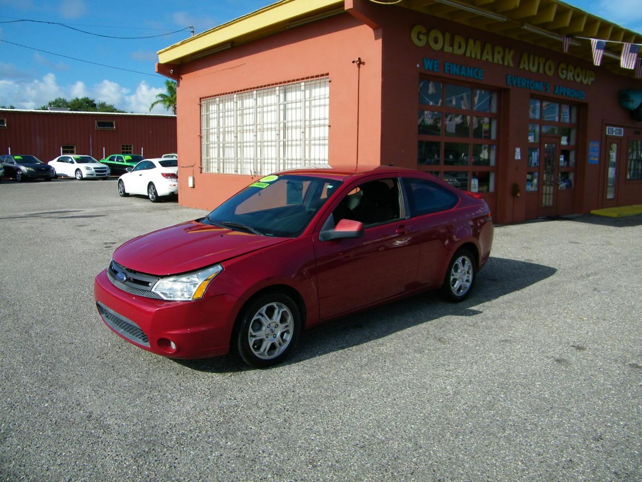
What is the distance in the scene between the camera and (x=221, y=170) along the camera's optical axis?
46.6 ft

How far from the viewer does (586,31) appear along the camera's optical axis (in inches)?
488

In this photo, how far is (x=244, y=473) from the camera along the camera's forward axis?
9.49ft

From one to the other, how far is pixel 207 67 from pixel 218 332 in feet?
38.2

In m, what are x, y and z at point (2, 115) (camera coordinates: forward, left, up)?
(36.66, 22.00, 8.66)

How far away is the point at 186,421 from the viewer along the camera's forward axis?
3447mm

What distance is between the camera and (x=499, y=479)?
2852mm

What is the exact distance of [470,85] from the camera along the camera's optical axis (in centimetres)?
1148

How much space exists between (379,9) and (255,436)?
811 centimetres

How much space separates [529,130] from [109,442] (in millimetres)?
12492

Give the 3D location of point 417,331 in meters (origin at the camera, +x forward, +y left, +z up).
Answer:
(5.12, -0.93, -0.87)

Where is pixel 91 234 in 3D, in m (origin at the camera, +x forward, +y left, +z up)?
(10.72, 4.63, 0.14)

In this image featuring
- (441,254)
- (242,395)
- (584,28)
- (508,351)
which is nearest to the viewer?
(242,395)

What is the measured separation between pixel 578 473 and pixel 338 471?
1.31 m

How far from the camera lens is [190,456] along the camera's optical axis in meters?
3.05

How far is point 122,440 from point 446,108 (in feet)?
31.2

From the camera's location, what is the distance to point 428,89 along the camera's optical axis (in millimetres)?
10633

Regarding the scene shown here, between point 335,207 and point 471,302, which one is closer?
point 335,207

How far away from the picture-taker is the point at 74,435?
3246mm

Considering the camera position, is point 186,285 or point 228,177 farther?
point 228,177

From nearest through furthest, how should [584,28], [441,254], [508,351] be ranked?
[508,351] → [441,254] → [584,28]

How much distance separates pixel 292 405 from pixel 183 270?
4.14 feet

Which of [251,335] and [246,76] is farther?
[246,76]
